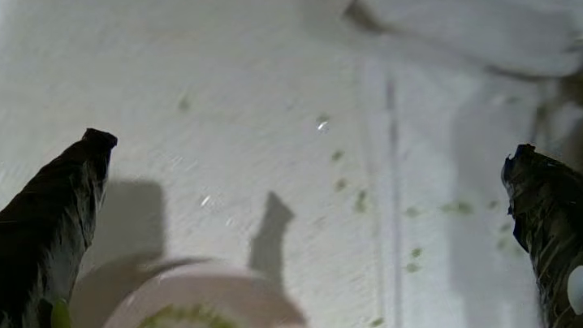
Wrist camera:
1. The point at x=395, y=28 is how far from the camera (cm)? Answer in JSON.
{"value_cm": 43.5}
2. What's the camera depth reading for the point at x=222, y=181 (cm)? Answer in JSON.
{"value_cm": 35.1}
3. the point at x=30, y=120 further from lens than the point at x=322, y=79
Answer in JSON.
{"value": false}
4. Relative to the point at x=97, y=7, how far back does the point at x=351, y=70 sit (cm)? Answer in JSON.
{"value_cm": 7.0}
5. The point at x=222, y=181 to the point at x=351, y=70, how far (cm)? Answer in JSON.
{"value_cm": 15.2}
